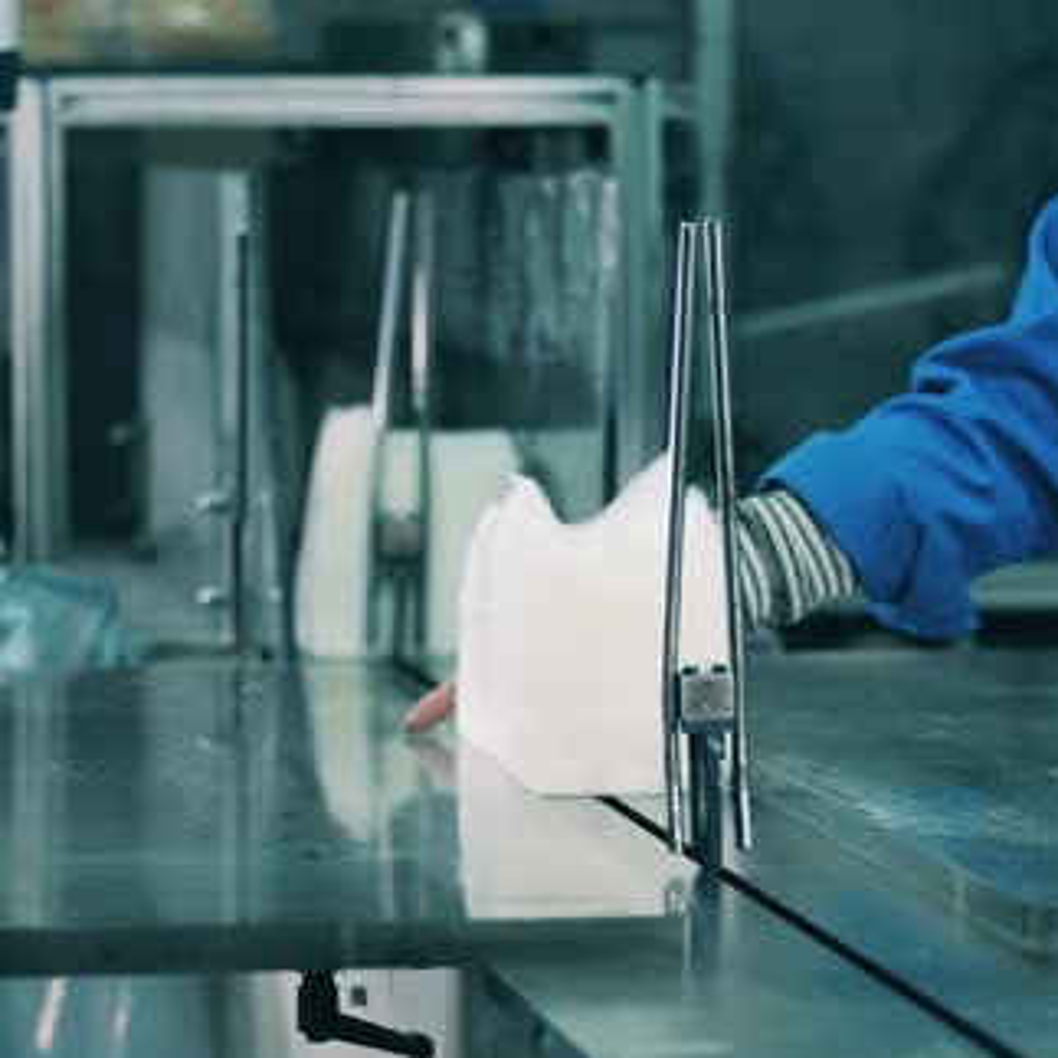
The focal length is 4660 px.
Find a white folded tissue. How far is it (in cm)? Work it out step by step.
Position in the image: (581, 637)
Edges: (532, 787), (660, 460)
Size in the image = √((660 − 532)² + (787 − 460)²) = 351 px
Real size ≈ 17.1 cm
Distance from the camera = focal length × real size ÷ size in the image = 4660 × 17.1 ÷ 351 = 227.0 cm
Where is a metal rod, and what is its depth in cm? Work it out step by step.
Position in the image: (673, 532)
Edges: (673, 846), (686, 224)
Size in the image = √((686 − 673)² + (846 − 224)²) = 622 px
Real size ≈ 28.4 cm
Distance from the camera = focal length × real size ÷ size in the image = 4660 × 28.4 ÷ 622 = 212.8 cm
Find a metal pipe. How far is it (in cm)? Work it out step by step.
Position in the image: (725, 522)
Edges: (712, 221), (745, 843)
Size in the image = √((745 − 712)² + (843 − 221)²) = 623 px
Real size ≈ 28.2 cm
Distance from the camera = focal length × real size ÷ size in the image = 4660 × 28.2 ÷ 623 = 210.9 cm
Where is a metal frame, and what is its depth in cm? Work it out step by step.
Position in the image: (306, 109)
Edges: (18, 266), (660, 168)
Size in the image = √((660 − 18)² + (266 − 168)²) = 649 px
Real size ≈ 52.9 cm
Distance from the camera = focal length × real size ÷ size in the image = 4660 × 52.9 ÷ 649 = 379.8 cm
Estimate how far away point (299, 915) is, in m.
1.97
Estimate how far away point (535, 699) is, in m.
2.28
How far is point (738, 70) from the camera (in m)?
4.91
